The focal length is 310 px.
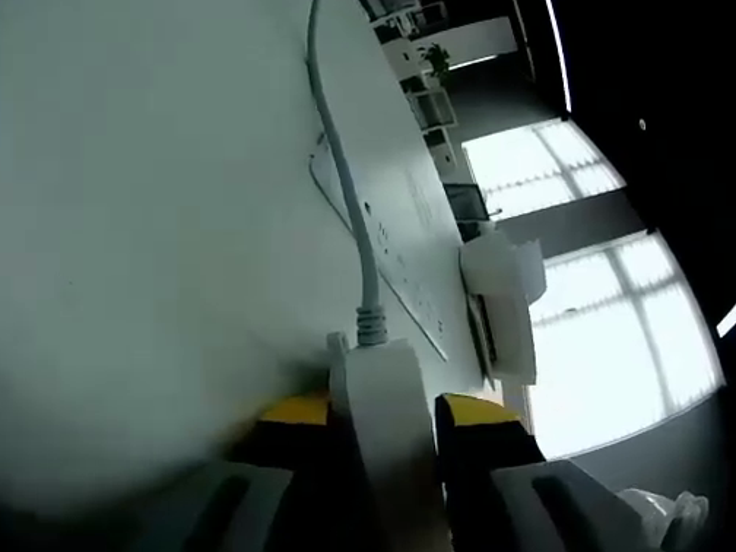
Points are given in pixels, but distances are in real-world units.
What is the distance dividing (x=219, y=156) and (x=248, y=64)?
2.63 inches

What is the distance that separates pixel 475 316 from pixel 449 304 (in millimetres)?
289

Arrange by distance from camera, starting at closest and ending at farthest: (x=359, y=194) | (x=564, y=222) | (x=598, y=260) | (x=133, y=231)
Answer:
(x=133, y=231)
(x=359, y=194)
(x=598, y=260)
(x=564, y=222)

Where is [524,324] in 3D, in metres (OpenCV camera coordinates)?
(0.411, 0.136, 0.727)

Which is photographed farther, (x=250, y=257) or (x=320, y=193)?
(x=320, y=193)

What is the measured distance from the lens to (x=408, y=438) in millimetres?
86

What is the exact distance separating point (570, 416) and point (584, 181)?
8.713ft

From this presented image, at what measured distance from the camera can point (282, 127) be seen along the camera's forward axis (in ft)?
0.475

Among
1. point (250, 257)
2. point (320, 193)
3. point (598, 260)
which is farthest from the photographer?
point (598, 260)

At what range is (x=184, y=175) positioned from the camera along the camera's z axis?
0.273ft

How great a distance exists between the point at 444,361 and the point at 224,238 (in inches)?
12.55

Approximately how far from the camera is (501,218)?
3.073m

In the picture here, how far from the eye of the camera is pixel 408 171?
426mm

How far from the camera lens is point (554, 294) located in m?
2.369

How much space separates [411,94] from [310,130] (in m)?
2.864

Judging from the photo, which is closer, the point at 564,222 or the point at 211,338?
the point at 211,338

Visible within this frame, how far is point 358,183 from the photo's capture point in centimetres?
22.7

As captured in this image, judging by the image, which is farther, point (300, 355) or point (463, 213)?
point (463, 213)

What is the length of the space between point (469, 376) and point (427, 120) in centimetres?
282.6

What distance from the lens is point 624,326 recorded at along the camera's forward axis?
1869 millimetres

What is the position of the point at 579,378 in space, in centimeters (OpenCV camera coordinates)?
(162.0, 84.4, 188.1)

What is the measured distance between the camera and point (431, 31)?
12.858 ft

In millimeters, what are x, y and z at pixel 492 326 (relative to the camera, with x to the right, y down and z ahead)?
(339, 142, 783)
